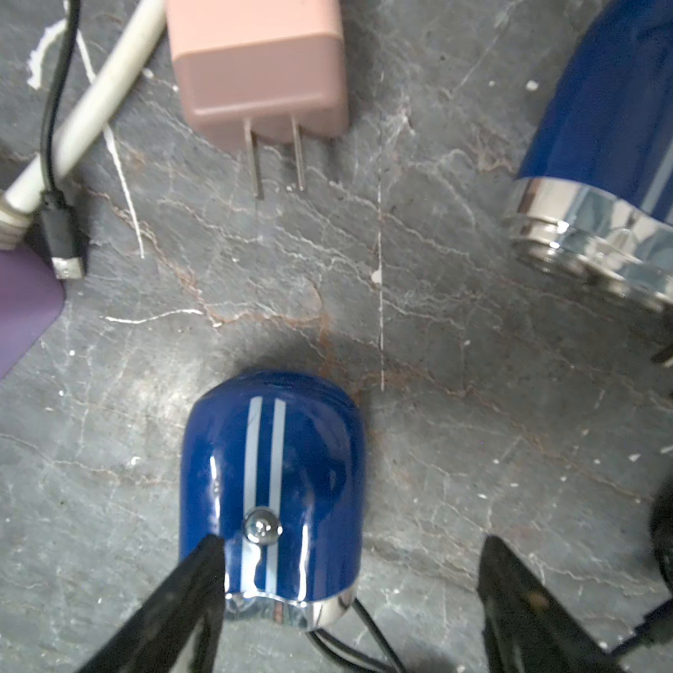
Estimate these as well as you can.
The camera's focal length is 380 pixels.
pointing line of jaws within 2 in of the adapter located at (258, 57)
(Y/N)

N

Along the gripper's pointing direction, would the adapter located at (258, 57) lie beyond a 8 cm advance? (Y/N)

N

